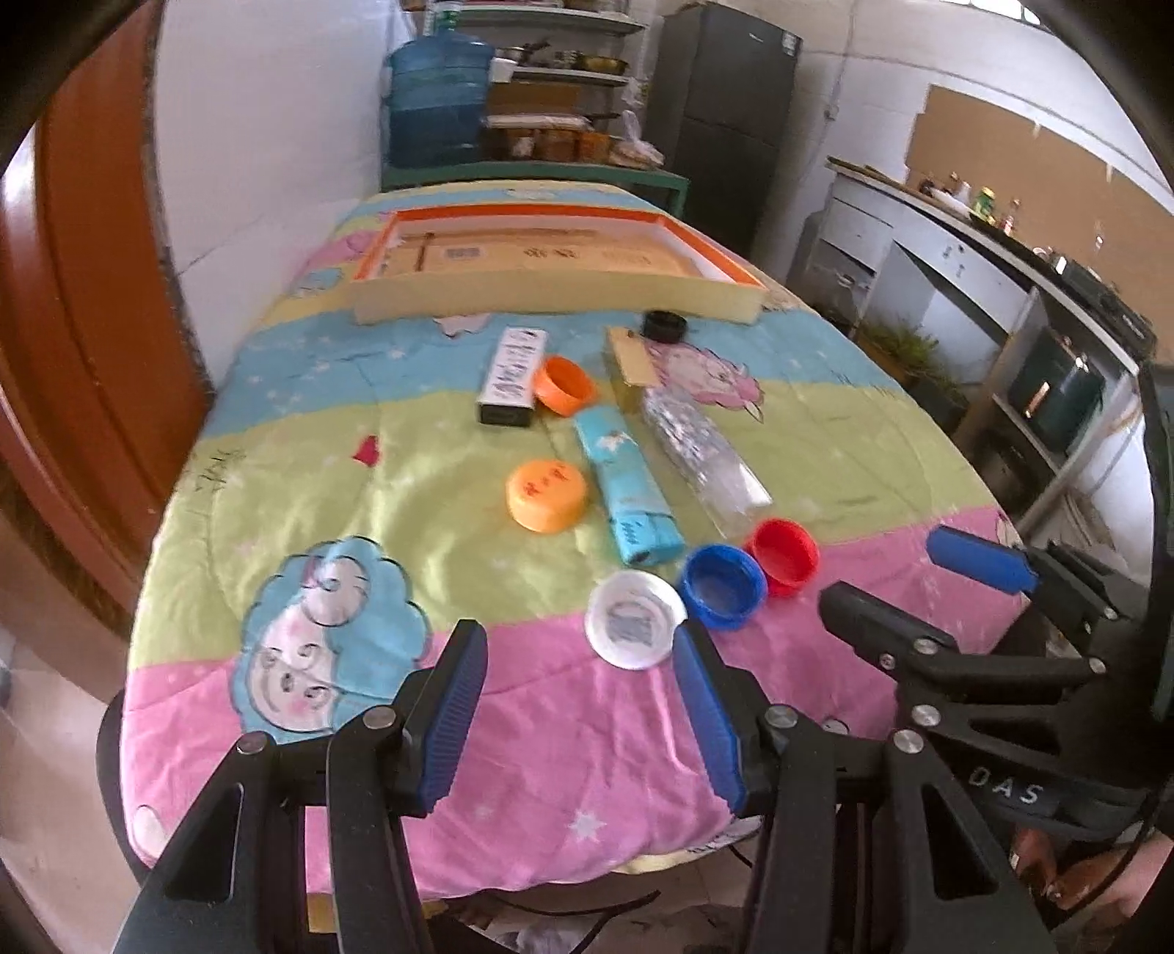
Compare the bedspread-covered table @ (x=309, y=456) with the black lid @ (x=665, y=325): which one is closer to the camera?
bedspread-covered table
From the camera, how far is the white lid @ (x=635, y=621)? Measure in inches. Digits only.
5.8
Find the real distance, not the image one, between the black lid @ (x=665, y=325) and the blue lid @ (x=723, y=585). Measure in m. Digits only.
0.196
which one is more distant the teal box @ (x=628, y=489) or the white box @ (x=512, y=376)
white box
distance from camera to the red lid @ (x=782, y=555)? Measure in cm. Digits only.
17.0
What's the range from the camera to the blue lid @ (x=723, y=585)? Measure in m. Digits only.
0.157
